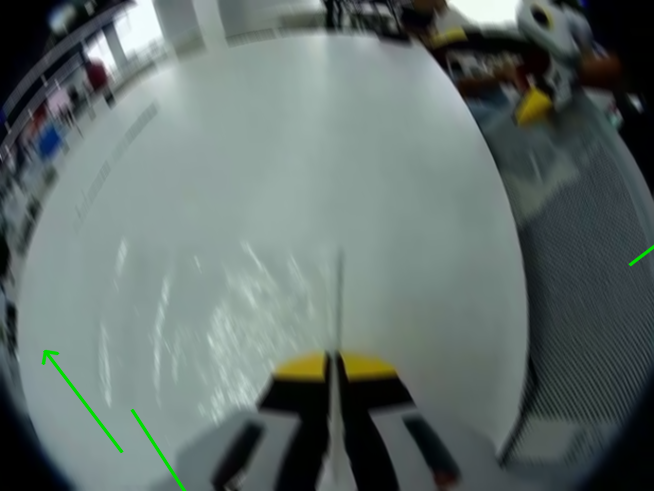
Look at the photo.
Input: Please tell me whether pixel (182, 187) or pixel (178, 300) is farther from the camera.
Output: Pixel (182, 187) is farther.
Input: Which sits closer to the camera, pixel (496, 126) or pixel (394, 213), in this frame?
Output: Pixel (394, 213), it seems.
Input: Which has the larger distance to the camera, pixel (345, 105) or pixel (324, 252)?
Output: I'd go with pixel (345, 105).
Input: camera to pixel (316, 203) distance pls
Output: Around 17.3 centimetres.
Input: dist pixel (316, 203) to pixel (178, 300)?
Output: Somewhere around 13.3 centimetres.
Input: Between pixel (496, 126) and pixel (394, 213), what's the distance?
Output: I'd say 22.4 centimetres.
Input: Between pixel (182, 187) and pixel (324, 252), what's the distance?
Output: I'd say 16.1 centimetres.
